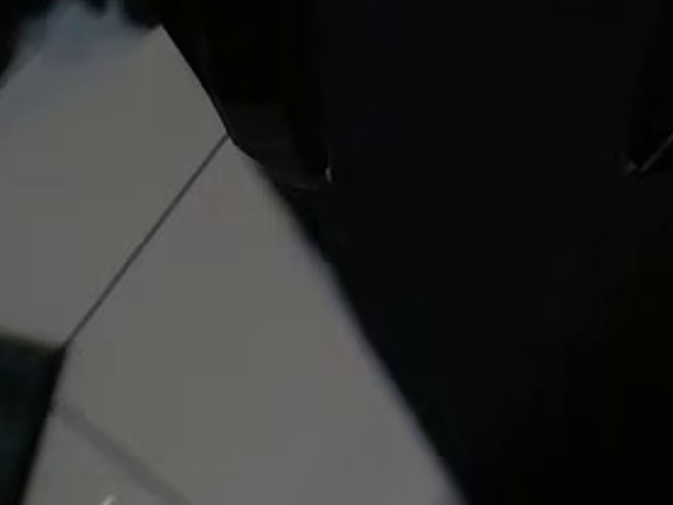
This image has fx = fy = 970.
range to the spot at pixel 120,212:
73.7 centimeters
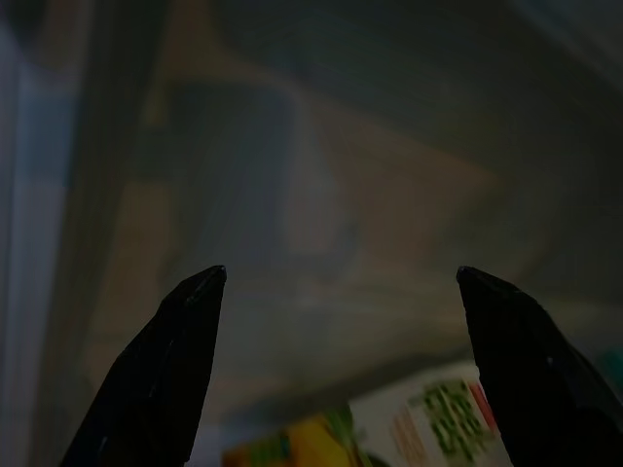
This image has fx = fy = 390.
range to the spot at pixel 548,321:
7.9 centimeters
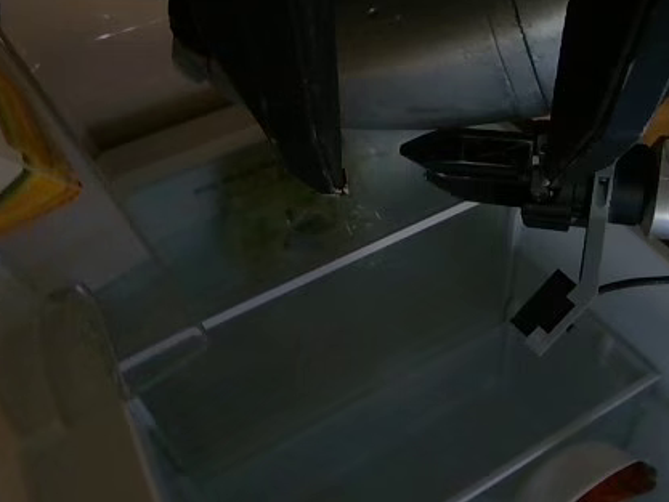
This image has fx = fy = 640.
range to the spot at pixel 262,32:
7.4 centimeters
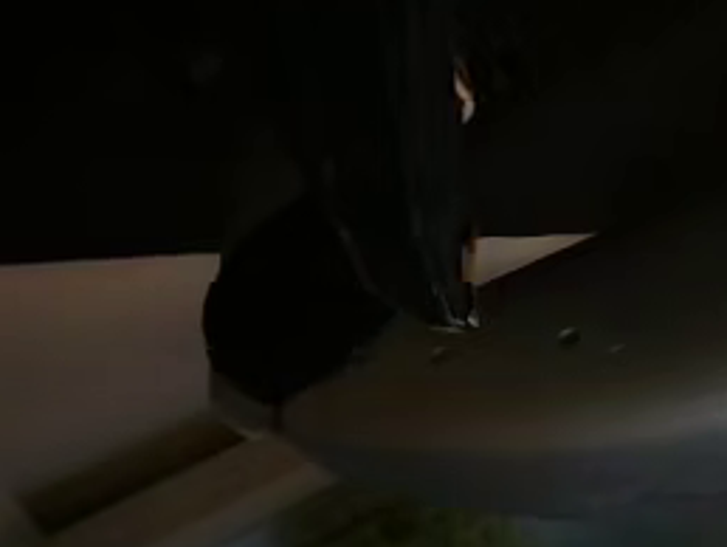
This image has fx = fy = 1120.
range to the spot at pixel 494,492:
31.1 centimeters
